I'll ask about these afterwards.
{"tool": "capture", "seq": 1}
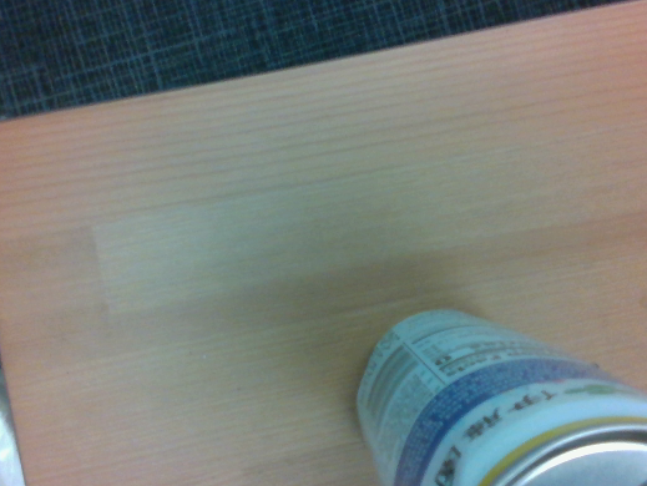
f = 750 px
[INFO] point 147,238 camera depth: 23.1 cm.
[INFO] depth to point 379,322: 23.5 cm.
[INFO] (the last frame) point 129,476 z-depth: 23.4 cm.
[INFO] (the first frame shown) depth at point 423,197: 23.5 cm.
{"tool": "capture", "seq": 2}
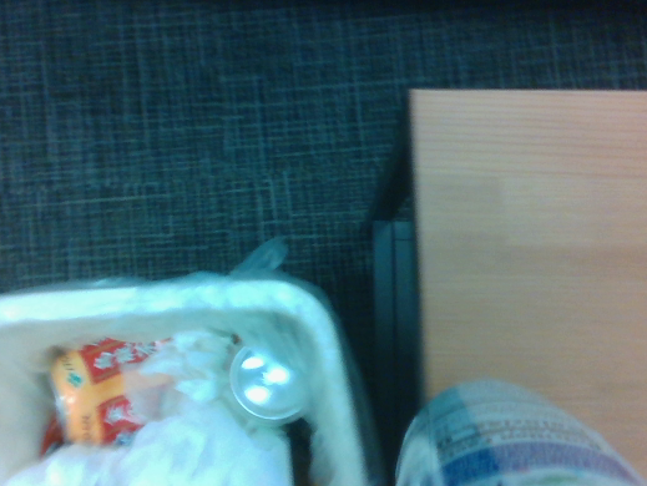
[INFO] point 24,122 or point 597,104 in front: Point 597,104.
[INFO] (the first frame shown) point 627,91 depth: 23.7 cm.
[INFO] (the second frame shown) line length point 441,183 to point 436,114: 3.0 cm.
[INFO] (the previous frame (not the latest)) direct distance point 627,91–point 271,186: 11.4 cm.
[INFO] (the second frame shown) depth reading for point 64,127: 81.0 cm.
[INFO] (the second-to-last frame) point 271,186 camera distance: 23.2 cm.
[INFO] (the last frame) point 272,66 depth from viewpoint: 81.6 cm.
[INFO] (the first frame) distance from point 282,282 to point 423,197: 5.1 cm.
